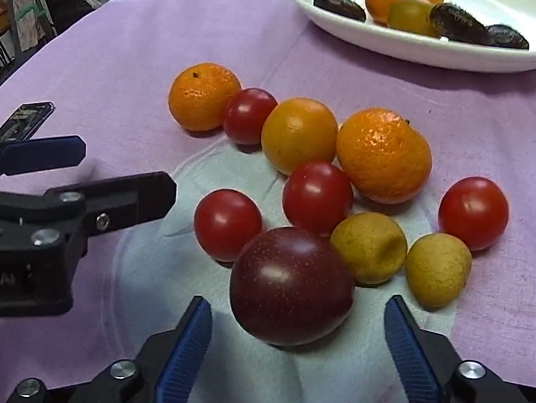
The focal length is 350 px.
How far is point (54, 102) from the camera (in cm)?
26.2
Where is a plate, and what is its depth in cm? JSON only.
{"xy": [494, 0], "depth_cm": 26.5}
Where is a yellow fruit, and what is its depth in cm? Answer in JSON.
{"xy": [370, 240], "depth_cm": 11.8}
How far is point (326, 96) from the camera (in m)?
0.202
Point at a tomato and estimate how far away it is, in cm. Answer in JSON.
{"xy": [472, 213], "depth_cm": 12.0}
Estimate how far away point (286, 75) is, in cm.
22.0
